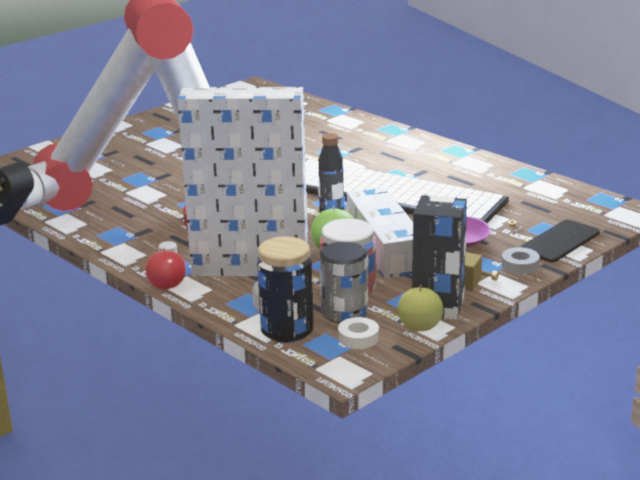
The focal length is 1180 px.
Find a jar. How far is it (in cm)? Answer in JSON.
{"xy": [285, 289], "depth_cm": 174.1}
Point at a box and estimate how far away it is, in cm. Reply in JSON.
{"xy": [385, 229], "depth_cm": 198.0}
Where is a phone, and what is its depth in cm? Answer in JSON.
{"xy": [561, 240], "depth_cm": 206.0}
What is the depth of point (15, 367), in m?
3.478
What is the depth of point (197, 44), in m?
6.388
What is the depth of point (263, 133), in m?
1.869
